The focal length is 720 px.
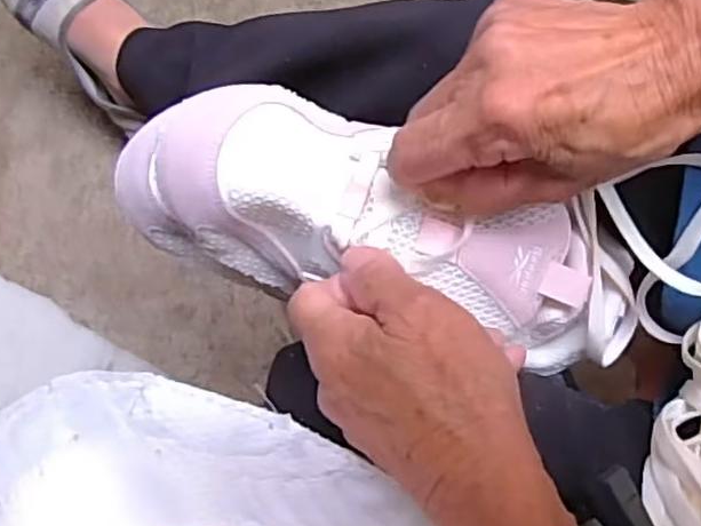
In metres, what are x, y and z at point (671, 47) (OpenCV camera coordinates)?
(0.110, -0.073, 0.237)

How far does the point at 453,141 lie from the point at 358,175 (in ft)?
0.224

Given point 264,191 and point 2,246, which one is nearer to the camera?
point 264,191

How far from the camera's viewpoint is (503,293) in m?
0.310

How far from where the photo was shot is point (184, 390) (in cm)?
27.7

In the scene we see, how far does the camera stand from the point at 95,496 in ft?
0.907

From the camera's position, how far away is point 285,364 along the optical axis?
35.7 centimetres

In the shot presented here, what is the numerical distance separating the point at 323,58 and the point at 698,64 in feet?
0.786

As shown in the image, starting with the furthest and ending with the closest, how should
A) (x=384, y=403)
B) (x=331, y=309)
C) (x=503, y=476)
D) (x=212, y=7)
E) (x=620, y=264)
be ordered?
1. (x=212, y=7)
2. (x=620, y=264)
3. (x=331, y=309)
4. (x=384, y=403)
5. (x=503, y=476)

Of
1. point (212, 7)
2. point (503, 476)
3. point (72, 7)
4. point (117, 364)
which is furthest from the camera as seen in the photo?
point (212, 7)

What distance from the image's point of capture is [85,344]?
0.673m

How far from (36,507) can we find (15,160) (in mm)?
523

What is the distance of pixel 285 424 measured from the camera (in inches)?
11.24

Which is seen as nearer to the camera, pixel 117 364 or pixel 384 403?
pixel 384 403

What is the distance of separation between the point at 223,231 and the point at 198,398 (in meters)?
0.076

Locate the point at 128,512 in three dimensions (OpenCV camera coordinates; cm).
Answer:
(-8.2, 9.3, 27.5)

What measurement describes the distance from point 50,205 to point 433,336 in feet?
1.846

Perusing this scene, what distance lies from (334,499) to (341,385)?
0.201 feet

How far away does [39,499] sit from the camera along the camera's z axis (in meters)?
0.273

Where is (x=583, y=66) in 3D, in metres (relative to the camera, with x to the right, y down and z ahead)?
(0.079, -0.066, 0.235)

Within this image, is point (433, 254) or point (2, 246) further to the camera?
point (2, 246)

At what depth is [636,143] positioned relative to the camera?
24.4 centimetres

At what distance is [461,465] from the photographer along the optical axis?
0.741 ft
